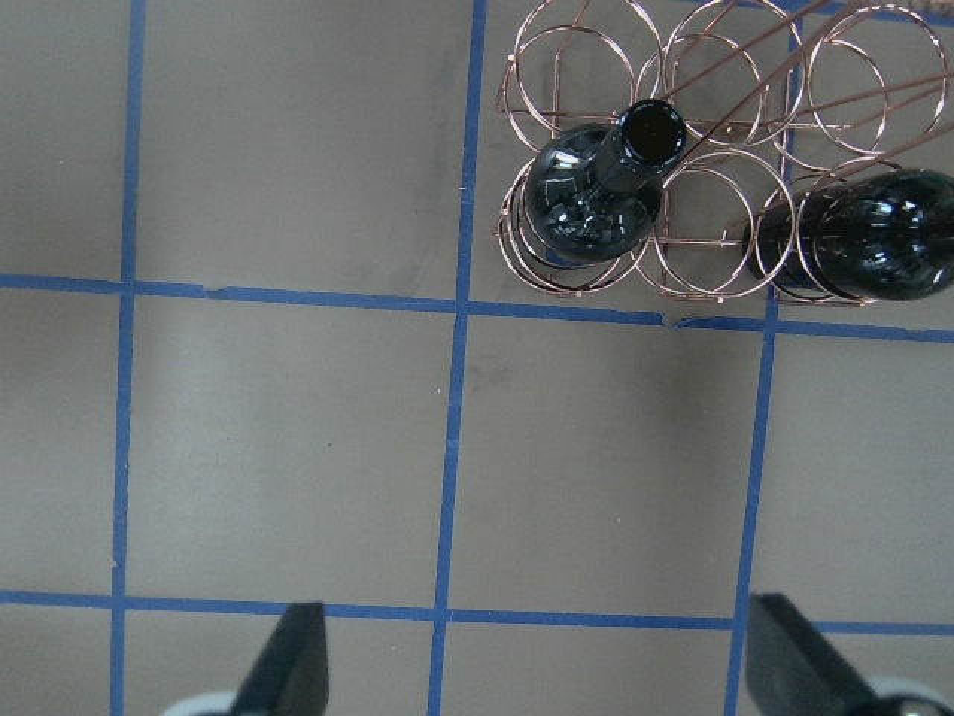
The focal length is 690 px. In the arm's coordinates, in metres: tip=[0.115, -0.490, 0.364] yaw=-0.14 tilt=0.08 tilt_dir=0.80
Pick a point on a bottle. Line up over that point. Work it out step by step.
Bottle: at (594, 179)
Spot straight below the gripper: (476, 420)
Offset right in the picture ≈ 0.050 m
Offset up in the picture ≈ 0.136 m
Picture right, in the arm's axes = (cos(yaw), sin(yaw)) = (cos(-0.14), sin(-0.14)) = (0.990, -0.140)
Picture up, in the arm's axes = (-sin(yaw), cos(yaw)) = (0.140, 0.990)
Move = offset right × picture right + offset up × picture up = 0.050 × (0.990, -0.140) + 0.136 × (0.140, 0.990) = (0.069, 0.128) m
New position = tip + move = (0.115, -0.490) + (0.069, 0.128) = (0.184, -0.362) m
Length of the move = √(0.069² + 0.128²) = 0.145 m
Lined up before the move (within 0.02 m)? 0.145 ≥ 0.02, so no
